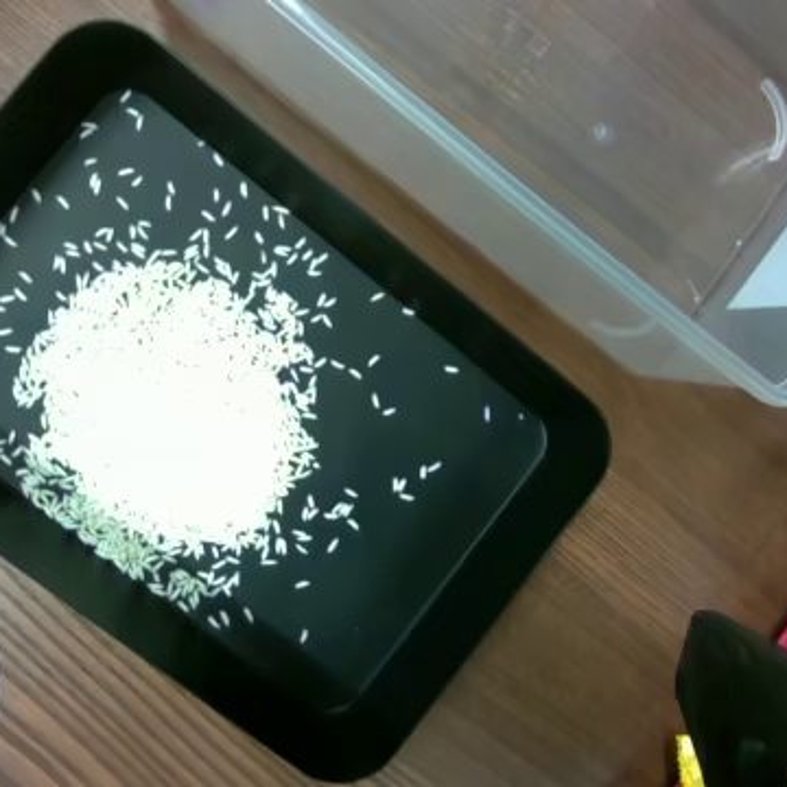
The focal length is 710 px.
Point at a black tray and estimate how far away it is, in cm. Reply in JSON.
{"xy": [329, 696], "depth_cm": 31.4}
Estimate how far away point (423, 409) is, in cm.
31.6
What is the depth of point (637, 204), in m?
0.329
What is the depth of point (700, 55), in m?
0.331
